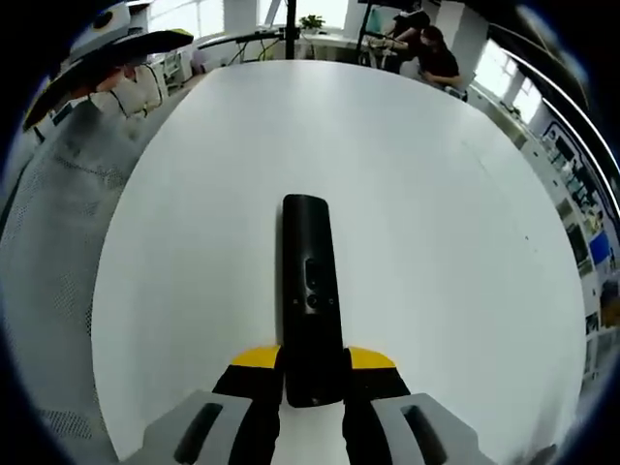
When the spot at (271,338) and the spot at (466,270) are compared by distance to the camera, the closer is the spot at (271,338).
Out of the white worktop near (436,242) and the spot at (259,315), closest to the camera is the spot at (259,315).
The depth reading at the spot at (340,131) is 24 centimetres.
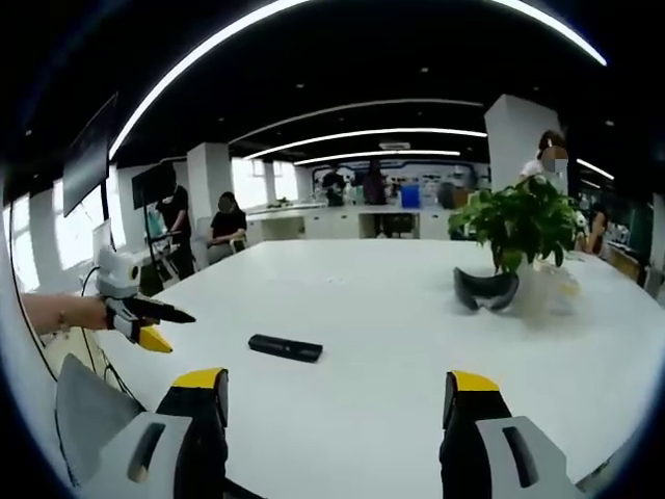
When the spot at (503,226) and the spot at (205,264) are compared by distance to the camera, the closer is the spot at (503,226).
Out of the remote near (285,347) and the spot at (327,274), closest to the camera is the remote near (285,347).
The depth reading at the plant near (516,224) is 35 centimetres.
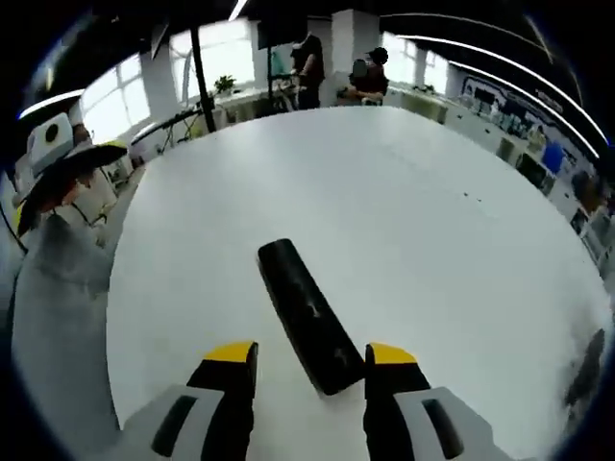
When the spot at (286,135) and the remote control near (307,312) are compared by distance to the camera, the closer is the remote control near (307,312).
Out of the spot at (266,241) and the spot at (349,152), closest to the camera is the spot at (266,241).
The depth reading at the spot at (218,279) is 20 centimetres.
